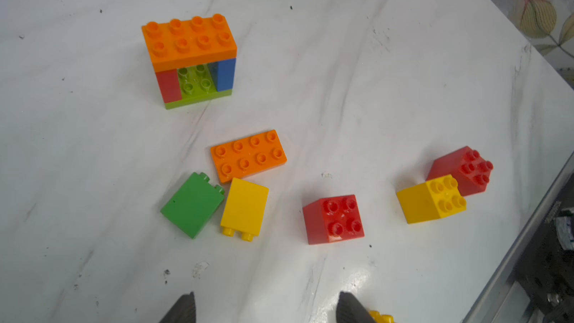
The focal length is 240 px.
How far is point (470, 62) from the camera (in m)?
0.341
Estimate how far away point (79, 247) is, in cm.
17.4
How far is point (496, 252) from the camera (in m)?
0.256
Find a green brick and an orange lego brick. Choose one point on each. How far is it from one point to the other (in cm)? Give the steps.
Green brick: pixel (196, 201), depth: about 18.7 cm
Orange lego brick: pixel (198, 41), depth: about 17.5 cm
Gap in the image plane: about 11.0 cm
Depth gap = 18.7 - 17.5 = 1.2 cm
Total distance = sqrt(gap in the image plane^2 + depth gap^2) = sqrt(11.0^2 + 1.2^2) = 11.1 cm
